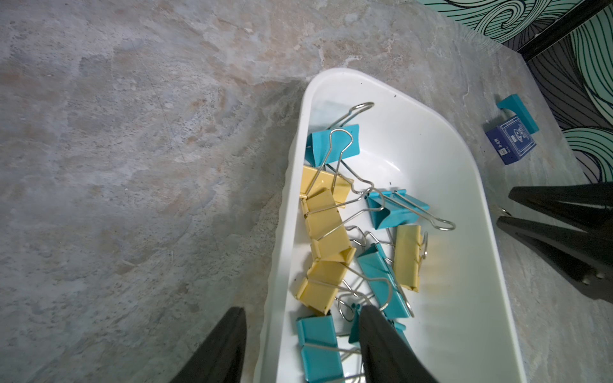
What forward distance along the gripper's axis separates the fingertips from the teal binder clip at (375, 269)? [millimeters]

69 millimeters

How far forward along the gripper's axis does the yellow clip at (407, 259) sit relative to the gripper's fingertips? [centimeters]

8.3 centimeters

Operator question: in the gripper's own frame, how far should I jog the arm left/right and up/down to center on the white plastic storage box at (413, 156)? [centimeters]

11.1 centimeters to the right, 2.4 centimeters up

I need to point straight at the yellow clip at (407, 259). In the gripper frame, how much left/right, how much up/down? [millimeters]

93 millimeters to the right, 45 millimeters down

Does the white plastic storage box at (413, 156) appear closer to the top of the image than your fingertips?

yes

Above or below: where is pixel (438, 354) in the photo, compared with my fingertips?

below

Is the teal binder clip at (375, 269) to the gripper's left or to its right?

right

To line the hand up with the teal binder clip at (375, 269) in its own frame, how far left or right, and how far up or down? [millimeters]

60 millimeters to the right, 42 millimeters down

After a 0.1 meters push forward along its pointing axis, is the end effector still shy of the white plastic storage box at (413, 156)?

yes

